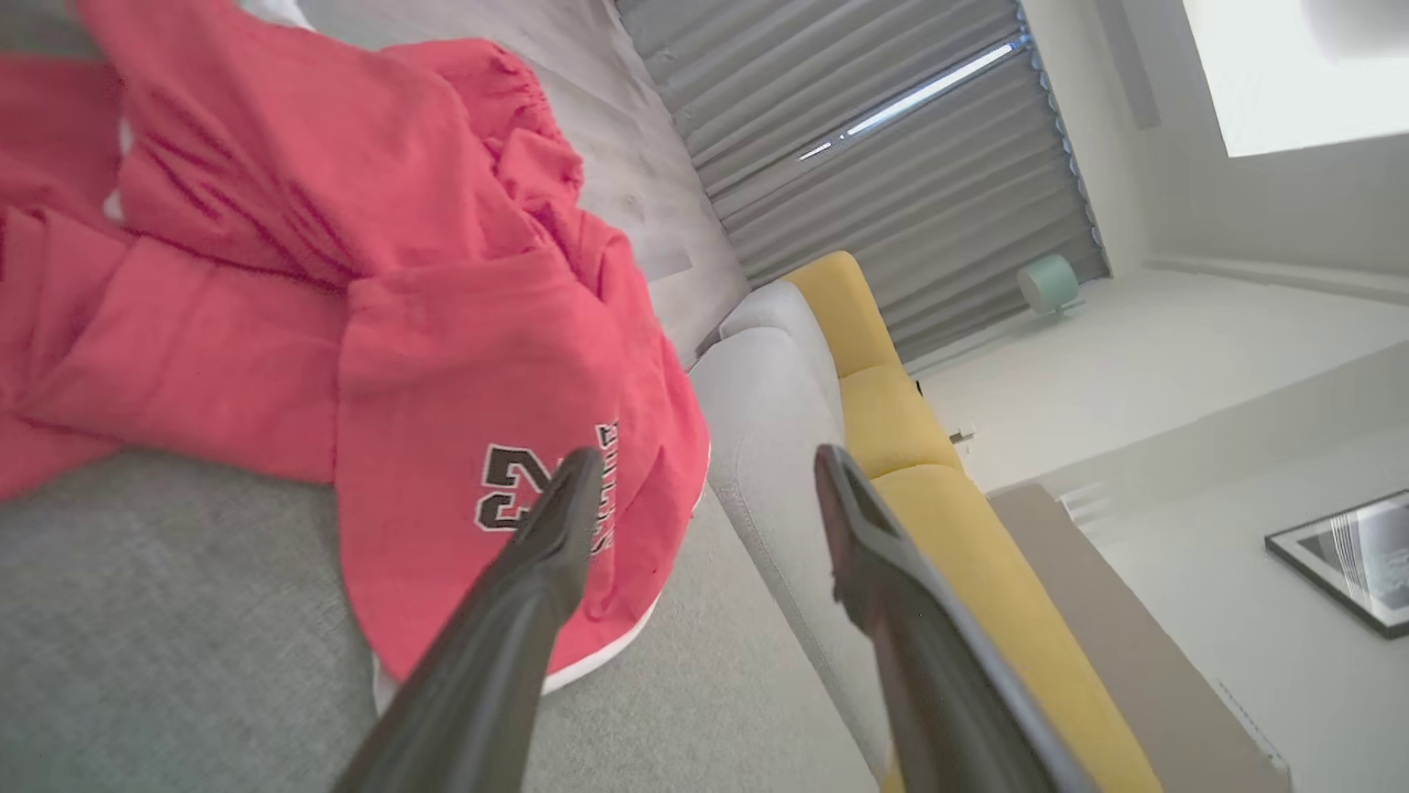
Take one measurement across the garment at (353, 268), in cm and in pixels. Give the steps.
True size ≈ 16.4 cm
Endpoints: (353, 49), (353, 607)
Size in the image = 607 − 49 = 558 px
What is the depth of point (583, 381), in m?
0.156
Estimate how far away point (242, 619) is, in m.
0.125
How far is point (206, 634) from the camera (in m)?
0.118
